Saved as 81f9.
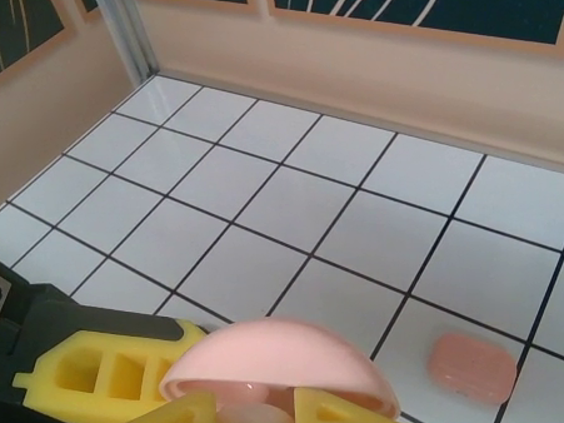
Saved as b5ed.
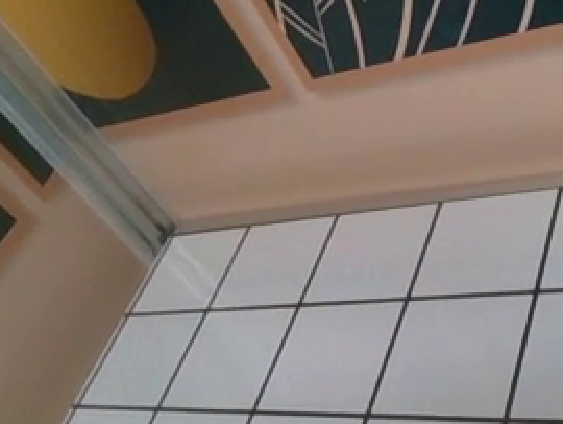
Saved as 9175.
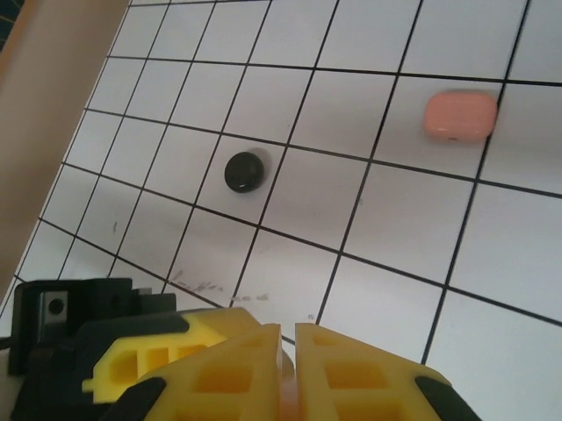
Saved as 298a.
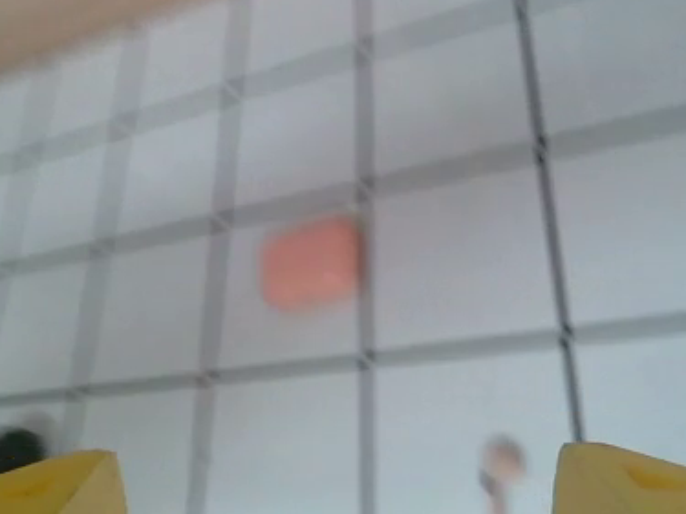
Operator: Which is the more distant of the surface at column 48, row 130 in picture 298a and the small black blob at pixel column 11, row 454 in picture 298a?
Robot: surface at column 48, row 130 in picture 298a
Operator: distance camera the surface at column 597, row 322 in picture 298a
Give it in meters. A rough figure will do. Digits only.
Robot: 0.33
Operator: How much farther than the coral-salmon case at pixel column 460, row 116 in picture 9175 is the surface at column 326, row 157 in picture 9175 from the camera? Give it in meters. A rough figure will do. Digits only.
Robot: 0.07
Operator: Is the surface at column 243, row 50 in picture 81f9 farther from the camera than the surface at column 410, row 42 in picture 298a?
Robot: Yes.
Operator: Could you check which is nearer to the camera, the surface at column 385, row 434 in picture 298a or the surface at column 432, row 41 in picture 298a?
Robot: surface at column 385, row 434 in picture 298a
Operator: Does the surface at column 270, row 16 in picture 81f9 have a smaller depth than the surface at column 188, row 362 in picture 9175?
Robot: No.
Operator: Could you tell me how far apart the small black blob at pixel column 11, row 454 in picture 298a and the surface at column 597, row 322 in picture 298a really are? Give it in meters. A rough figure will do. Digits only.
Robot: 0.35
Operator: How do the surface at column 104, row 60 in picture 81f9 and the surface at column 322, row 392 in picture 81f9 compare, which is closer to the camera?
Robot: surface at column 322, row 392 in picture 81f9
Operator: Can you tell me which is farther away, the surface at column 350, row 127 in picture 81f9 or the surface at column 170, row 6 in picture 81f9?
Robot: surface at column 170, row 6 in picture 81f9
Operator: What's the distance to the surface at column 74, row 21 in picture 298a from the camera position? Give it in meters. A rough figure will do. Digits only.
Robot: 0.61
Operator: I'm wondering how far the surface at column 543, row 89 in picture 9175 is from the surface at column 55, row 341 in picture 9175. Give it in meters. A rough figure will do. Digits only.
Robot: 0.40
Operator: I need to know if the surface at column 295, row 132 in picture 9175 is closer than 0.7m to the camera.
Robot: Yes.
